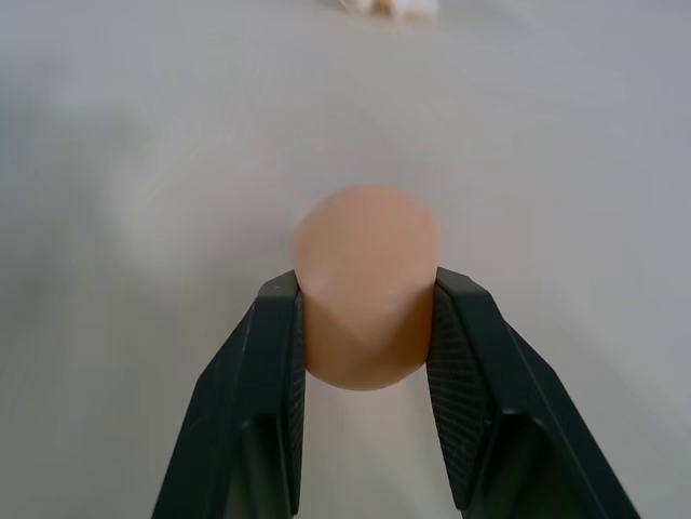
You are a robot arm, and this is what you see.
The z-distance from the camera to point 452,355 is 7.1 cm.
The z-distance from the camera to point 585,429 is 5.9 cm.
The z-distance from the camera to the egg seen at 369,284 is 7.9 cm.
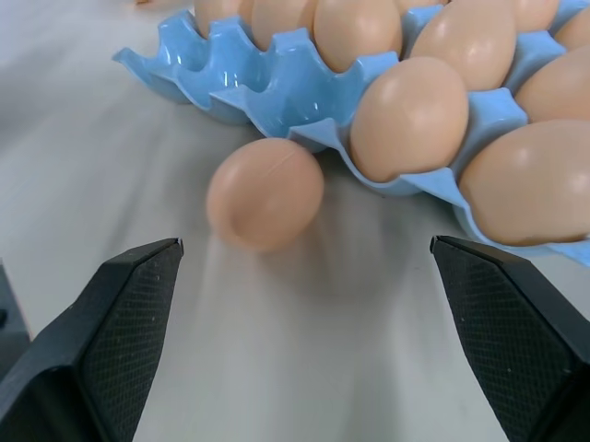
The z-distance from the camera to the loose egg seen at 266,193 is 13.7 cm.
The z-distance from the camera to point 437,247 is 10.6 cm.
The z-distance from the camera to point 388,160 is 13.2 cm.
